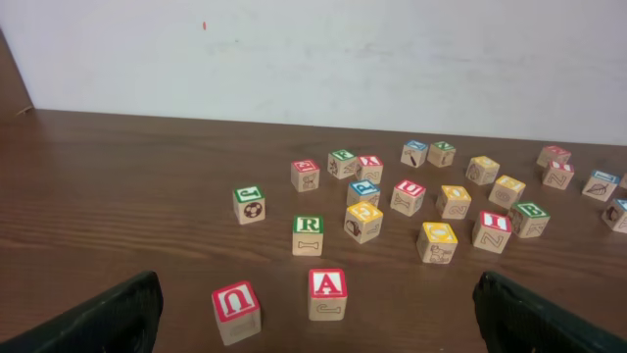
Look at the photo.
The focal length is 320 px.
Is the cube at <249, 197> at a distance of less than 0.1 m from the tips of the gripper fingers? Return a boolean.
False

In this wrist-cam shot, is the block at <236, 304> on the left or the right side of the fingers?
Left.

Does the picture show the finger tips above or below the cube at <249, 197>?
Below.

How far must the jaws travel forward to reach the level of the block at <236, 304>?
10.3 cm.

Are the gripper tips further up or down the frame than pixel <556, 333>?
Up.

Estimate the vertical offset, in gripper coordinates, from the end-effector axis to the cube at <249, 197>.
Down by 10.5 cm.

